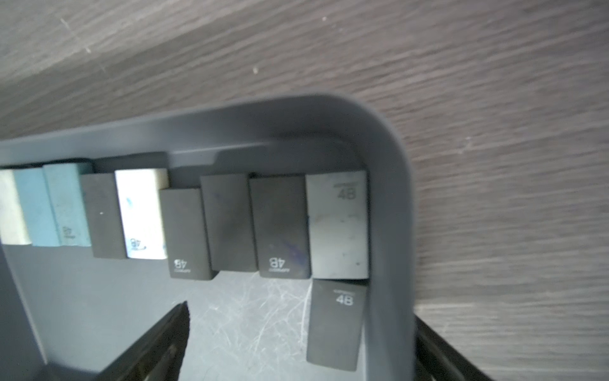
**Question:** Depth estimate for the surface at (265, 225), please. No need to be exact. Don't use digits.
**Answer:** ten centimetres

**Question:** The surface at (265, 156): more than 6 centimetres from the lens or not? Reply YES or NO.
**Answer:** YES

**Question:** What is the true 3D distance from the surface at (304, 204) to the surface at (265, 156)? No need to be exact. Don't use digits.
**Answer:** three centimetres

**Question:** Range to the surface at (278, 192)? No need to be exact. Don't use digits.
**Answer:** ten centimetres

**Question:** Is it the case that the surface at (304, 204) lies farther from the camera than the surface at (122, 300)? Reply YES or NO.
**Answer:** NO

